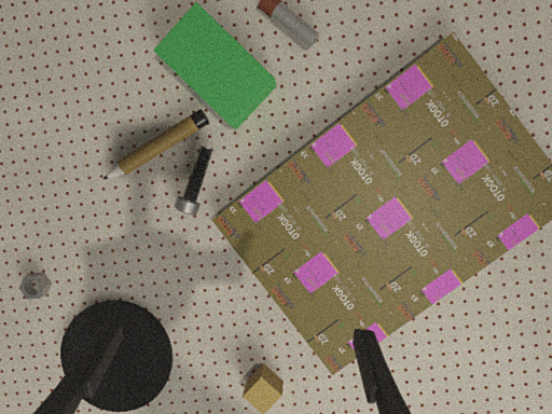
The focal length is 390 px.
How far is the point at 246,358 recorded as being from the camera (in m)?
0.326

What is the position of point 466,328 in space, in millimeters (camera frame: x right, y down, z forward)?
(154, 98, 314)

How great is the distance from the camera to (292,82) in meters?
0.308

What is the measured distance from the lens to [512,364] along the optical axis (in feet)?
1.031

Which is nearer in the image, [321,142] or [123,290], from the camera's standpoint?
[321,142]

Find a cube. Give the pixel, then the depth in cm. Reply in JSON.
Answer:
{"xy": [263, 389], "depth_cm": 30.4}

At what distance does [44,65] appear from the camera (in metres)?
0.318

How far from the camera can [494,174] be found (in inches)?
11.46

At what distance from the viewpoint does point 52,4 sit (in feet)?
1.030

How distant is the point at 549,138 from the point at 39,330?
17.53 inches

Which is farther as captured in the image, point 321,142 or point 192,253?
point 192,253

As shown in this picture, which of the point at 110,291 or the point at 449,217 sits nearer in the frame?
the point at 449,217

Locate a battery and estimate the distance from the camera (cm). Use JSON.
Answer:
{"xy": [290, 22], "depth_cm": 29.1}

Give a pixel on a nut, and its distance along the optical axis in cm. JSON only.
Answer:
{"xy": [29, 288], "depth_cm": 32.8}

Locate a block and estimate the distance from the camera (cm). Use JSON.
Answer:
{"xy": [216, 66], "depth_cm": 28.4}

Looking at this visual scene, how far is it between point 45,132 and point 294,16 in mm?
222

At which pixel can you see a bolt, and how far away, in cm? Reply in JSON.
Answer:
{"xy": [194, 183], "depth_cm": 30.5}

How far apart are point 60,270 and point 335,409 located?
260mm

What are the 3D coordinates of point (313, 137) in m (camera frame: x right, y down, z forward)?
(0.030, -0.055, 0.310)

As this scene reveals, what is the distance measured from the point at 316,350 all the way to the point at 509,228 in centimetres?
17.5

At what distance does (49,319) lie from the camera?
13.13 inches

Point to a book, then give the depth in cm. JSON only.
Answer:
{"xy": [394, 204], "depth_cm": 29.7}

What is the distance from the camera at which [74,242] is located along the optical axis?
1.074 feet
